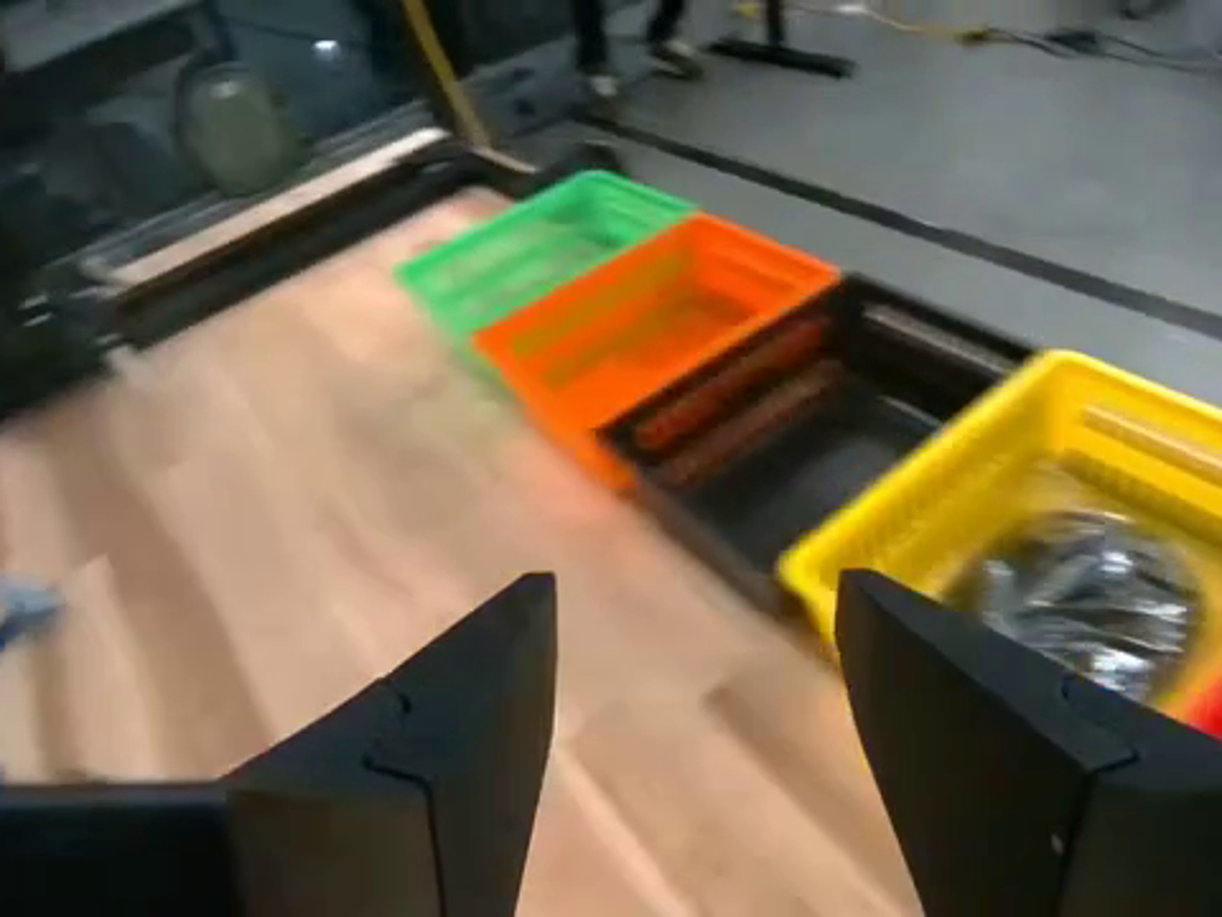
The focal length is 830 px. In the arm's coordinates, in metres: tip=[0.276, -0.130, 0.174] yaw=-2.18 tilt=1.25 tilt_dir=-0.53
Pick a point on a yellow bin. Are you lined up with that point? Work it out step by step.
Yellow bin: pixel (1083, 436)
Spot straight below the gripper: below the picture
Gap right in the picture: about 0.134 m
Gap up in the picture: about 0.180 m
Picture right, in the arm's axes = (cos(yaw), sin(yaw)) = (cos(-2.18), sin(-2.18)) = (-0.572, -0.820)
Picture up, in the arm's axes = (-sin(yaw), cos(yaw)) = (0.820, -0.572)
Move = gap right * picture right + gap up * picture up = 0.134 * (-0.572, -0.820) + 0.180 * (0.820, -0.572) = (0.071, -0.213) m
Target = tip + move = (0.276, -0.130) + (0.071, -0.213) = (0.347, -0.343) m
Length of the move = sqrt(0.071^2 + (-0.213)^2) = 0.225 m
Lined up (within 0.02 m)? 0.225 >= 0.02, so no
